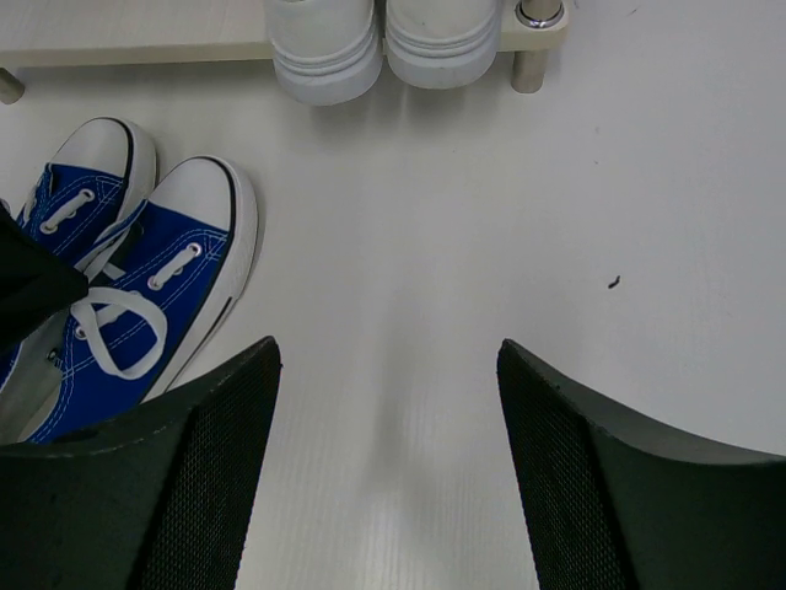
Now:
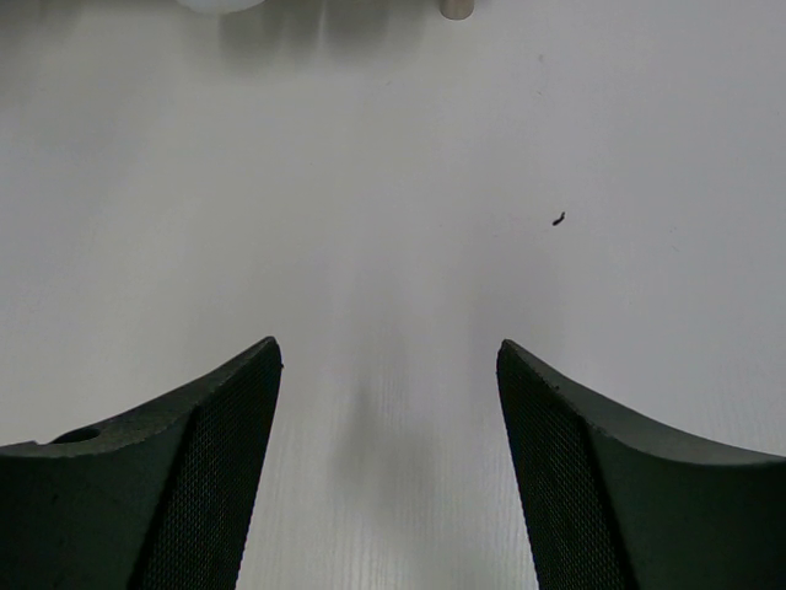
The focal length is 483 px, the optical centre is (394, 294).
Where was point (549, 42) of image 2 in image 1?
[616, 116]
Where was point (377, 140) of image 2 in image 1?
[454, 207]
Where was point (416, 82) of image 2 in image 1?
[490, 154]
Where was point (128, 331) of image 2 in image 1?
hidden
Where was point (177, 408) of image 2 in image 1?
on the gripper
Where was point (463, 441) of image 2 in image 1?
hidden
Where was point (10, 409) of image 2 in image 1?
hidden
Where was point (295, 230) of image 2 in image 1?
[378, 289]
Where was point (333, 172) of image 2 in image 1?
[413, 236]
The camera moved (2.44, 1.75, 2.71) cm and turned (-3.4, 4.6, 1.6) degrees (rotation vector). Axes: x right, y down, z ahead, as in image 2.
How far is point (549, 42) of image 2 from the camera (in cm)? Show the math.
Match in image 1: (616, 116)
Lens distortion: small
Corrected for the turn = (616, 116) rotated by (3.4, -4.6, -1.6) degrees = (570, 84)
Shift in y = 84 − 42 = 42 px
Pixels from centre = 84 − 294 = -210 px
Depth = (focal length × move down − pixels from centre × move ahead) / shift = (483 × 1.75 − (-210) × 2.71) / 42 = (845.25 − (-569.1)) / 42 = 1414.35 / 42 = 33.7 cm
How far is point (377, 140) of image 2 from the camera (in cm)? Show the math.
Match in image 1: (454, 207)
Lens distortion: small
Corrected for the turn = (454, 207) rotated by (3.4, -4.6, -1.6) degrees = (413, 177)
Shift in y = 177 − 140 = 37 px
Pixels from centre = 177 − 294 = -117 px
Depth = (focal length × move down − pixels from centre × move ahead) / shift = (483 × 1.75 − (-117) × 2.71) / 37 = (845.25 − (-317.07)) / 37 = 1162.32 / 37 = 31.4 cm
